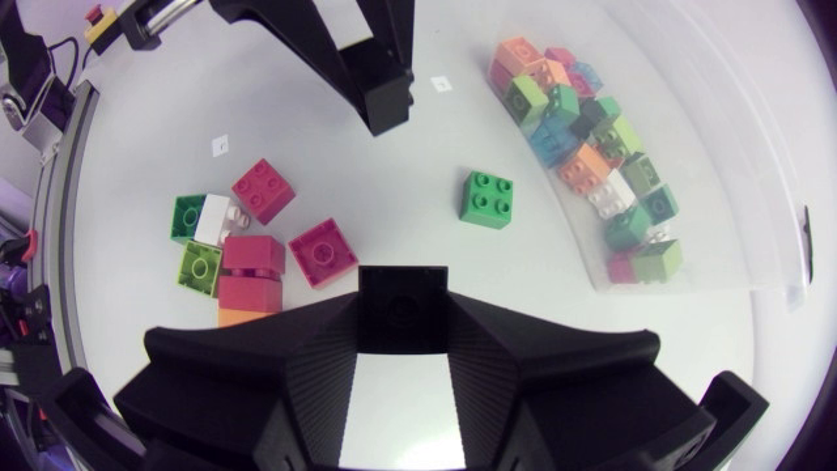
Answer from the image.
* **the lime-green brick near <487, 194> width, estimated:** 3.3 cm
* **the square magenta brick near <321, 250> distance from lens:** 17.3 cm
